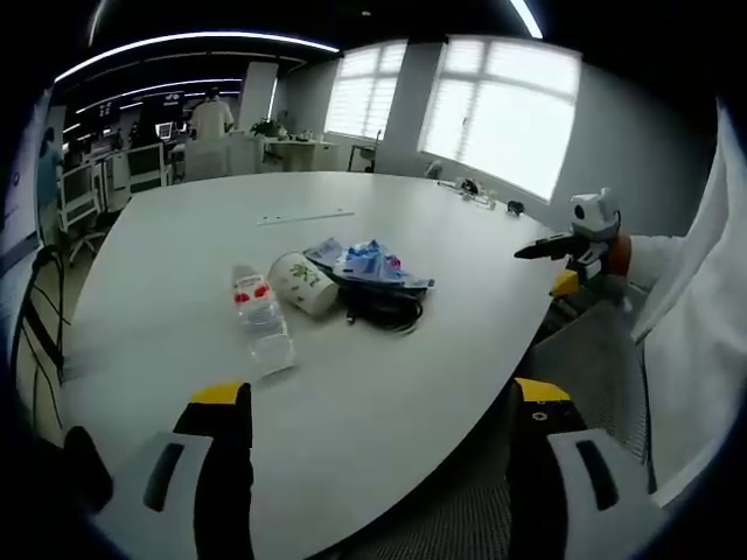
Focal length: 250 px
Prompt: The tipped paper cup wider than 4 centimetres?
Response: yes

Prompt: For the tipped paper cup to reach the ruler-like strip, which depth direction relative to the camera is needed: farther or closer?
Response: farther

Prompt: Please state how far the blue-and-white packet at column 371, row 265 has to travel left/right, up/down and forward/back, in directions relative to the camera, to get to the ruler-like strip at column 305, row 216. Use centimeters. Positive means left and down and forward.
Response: (+18.9, -14.6, +27.9)

